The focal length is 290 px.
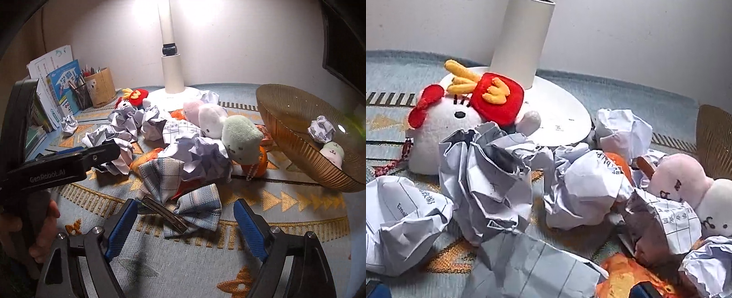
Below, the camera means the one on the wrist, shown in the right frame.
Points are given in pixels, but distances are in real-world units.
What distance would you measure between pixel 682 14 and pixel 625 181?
13.41 inches

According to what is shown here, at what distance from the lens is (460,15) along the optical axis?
31.1 centimetres

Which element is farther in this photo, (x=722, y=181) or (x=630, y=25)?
(x=630, y=25)

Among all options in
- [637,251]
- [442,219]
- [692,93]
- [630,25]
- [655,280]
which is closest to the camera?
[442,219]

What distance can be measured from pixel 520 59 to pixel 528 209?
0.176 metres

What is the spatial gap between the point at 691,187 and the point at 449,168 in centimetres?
15.0

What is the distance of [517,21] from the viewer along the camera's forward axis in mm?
261

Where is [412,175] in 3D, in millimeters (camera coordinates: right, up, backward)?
(-94, -16, -181)

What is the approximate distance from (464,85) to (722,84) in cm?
48.2

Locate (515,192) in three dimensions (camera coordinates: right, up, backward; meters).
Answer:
(-0.018, -0.024, -0.156)

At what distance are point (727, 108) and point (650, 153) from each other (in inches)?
15.18

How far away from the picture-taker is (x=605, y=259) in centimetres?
16.7

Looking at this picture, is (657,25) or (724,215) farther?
(657,25)

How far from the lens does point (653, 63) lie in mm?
409

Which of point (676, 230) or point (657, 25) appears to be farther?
point (657, 25)

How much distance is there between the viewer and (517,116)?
0.194m

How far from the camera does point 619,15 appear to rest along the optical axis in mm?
355

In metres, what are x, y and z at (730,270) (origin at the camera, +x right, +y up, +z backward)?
(0.109, -0.063, -0.132)

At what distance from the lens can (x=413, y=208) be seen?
0.122 m

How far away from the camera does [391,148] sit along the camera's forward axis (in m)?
0.196

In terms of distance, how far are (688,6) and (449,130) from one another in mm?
396

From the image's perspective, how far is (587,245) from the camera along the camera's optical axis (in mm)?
184

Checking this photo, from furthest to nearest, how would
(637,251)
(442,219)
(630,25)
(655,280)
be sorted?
(630,25), (637,251), (655,280), (442,219)
